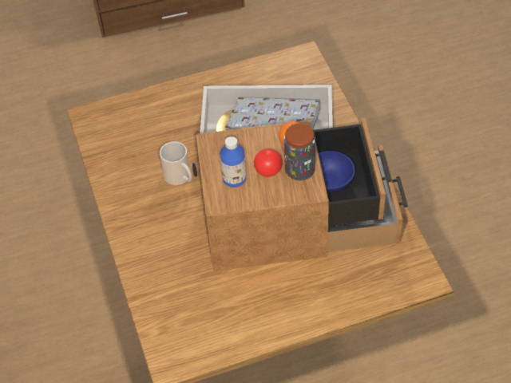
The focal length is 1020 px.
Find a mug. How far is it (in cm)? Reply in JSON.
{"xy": [175, 163], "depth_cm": 283.8}
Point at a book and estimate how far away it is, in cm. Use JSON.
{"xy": [271, 112], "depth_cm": 295.9}
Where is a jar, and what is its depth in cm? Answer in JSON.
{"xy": [299, 152], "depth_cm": 249.5}
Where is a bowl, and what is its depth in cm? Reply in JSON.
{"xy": [336, 170], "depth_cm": 274.8}
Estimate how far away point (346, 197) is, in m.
2.698
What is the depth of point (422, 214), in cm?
376.1
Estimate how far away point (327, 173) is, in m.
2.746
